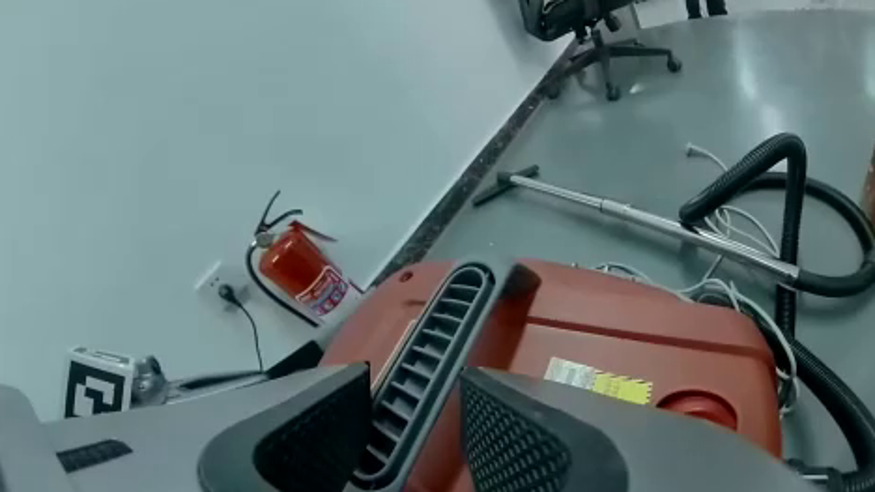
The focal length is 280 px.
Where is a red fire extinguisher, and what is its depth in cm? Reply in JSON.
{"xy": [292, 262], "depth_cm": 55.3}
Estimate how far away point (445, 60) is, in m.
0.937
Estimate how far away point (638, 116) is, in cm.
82.7
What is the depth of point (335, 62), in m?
0.698
